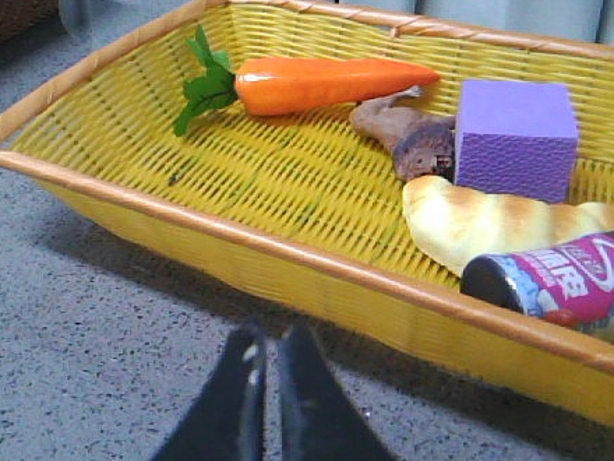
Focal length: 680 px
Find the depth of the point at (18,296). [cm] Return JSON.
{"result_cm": 34.6}
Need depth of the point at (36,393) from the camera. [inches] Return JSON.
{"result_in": 11.8}
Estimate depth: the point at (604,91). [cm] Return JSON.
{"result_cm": 44.4}
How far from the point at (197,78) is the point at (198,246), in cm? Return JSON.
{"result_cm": 17.9}
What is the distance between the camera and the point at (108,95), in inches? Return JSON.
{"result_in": 16.7}
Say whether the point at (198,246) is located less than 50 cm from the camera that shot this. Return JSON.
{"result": true}
